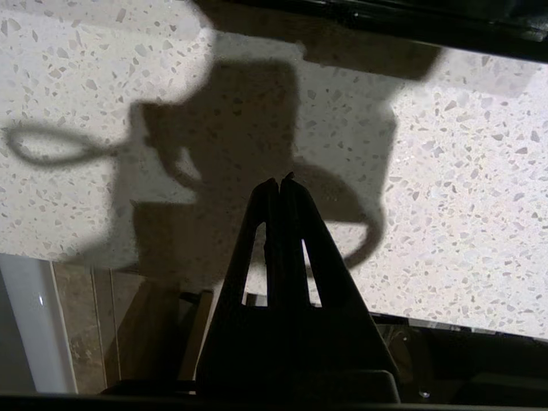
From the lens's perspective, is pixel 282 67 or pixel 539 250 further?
pixel 539 250

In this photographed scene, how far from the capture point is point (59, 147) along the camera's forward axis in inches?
6.71

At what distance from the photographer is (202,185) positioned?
17.9cm

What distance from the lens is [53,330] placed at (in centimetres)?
60.5

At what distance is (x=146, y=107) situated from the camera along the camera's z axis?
0.16 meters

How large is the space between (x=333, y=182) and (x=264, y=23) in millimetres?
75

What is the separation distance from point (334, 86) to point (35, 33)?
12.5 centimetres

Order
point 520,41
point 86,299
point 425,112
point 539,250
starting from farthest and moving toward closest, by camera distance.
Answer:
1. point 86,299
2. point 539,250
3. point 425,112
4. point 520,41

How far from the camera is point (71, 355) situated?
25.27 inches

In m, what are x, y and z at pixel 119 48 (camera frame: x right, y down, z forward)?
(-0.064, -0.065, 0.148)

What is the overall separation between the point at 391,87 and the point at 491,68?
38 millimetres

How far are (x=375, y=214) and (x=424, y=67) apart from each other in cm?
6.9

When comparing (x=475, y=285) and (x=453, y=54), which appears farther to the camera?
(x=475, y=285)

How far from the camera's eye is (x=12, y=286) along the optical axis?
1.822 ft

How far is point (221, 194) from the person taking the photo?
18.2 cm

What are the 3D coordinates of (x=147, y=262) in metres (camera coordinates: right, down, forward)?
(-0.072, 0.032, 0.205)

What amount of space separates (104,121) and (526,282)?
228mm

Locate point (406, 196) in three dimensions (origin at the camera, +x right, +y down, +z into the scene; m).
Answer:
(0.062, -0.005, 0.179)

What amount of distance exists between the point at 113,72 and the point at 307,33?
0.269 feet

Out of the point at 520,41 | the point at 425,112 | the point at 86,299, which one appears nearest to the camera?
the point at 520,41

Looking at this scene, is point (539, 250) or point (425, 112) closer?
point (425, 112)

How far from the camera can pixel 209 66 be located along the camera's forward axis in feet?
0.50

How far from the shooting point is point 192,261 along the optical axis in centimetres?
20.3
